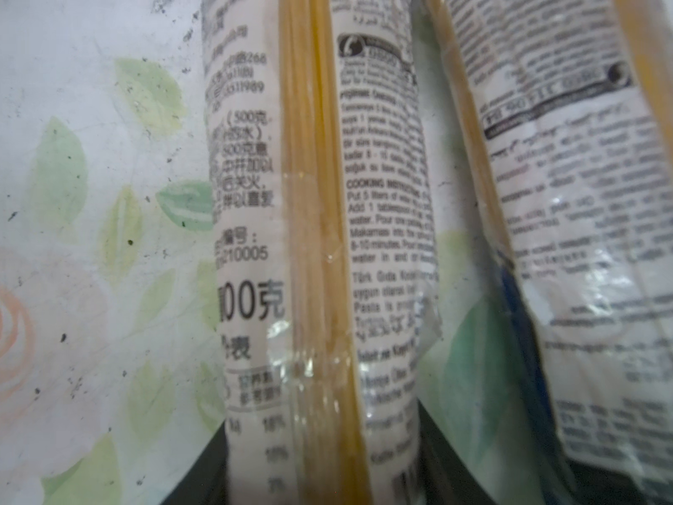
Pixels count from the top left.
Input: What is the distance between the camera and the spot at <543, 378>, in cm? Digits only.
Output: 7.9
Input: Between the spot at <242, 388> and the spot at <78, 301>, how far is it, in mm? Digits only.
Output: 104
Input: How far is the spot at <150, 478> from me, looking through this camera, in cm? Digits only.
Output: 10.9
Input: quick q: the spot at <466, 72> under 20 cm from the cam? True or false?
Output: True
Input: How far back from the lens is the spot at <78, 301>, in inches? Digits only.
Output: 4.6
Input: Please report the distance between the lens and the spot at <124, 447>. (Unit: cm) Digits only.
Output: 11.0
